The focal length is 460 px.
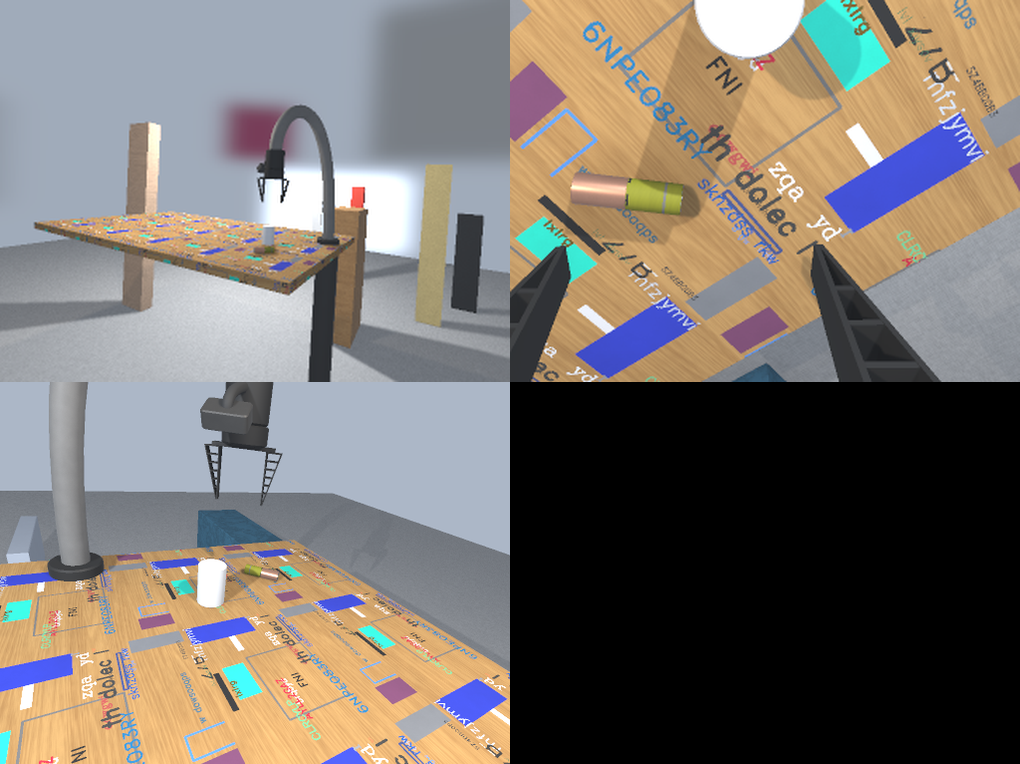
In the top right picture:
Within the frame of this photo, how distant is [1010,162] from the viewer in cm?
32.3

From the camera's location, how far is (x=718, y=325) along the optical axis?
1.220 ft

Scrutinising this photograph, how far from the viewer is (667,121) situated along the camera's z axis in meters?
0.284

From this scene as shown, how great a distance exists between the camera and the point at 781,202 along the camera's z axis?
322 millimetres

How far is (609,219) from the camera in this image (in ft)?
1.033

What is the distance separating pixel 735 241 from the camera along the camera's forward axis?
0.334m

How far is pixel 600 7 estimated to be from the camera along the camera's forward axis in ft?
0.812

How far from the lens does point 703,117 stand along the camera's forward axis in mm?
285

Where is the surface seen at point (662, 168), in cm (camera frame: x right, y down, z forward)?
(-6.9, -1.5, 30.0)

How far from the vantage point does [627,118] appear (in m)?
0.281
